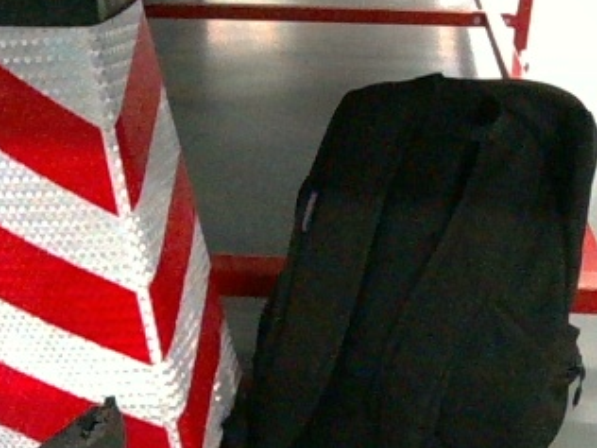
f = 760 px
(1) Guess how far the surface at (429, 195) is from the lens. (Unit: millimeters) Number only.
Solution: 659
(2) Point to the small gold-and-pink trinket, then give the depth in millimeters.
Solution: Small gold-and-pink trinket not found.
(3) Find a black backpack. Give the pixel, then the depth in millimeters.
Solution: (422, 310), 661 mm
